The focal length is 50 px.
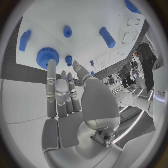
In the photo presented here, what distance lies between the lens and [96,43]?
0.376 feet

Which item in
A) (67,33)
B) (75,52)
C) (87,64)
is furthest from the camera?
(87,64)

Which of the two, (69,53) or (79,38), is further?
(69,53)

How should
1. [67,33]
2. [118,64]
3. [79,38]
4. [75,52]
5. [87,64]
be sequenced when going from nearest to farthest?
[67,33]
[79,38]
[75,52]
[87,64]
[118,64]

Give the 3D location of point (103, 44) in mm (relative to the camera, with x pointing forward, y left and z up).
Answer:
(125, -70, 103)

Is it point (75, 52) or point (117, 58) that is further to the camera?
point (117, 58)

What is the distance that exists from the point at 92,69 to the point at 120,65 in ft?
1.09

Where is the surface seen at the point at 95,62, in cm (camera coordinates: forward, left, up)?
(21.4, -6.4, 8.2)

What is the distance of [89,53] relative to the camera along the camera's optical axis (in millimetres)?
151

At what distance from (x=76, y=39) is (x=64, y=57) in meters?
0.06

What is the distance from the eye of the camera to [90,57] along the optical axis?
0.555 feet

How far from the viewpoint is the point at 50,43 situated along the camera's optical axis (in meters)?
0.07

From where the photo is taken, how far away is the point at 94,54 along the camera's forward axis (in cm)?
16.1

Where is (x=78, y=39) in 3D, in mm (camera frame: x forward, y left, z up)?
(86, 8, 78)

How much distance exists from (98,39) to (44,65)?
0.494ft

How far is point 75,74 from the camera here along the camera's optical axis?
252 millimetres

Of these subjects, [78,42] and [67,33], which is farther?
[78,42]

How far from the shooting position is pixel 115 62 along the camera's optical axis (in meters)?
0.26

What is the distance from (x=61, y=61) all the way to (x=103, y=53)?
6.38 inches

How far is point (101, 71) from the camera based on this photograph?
0.35 m

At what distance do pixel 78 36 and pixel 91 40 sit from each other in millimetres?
35

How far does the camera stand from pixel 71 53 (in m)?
0.13
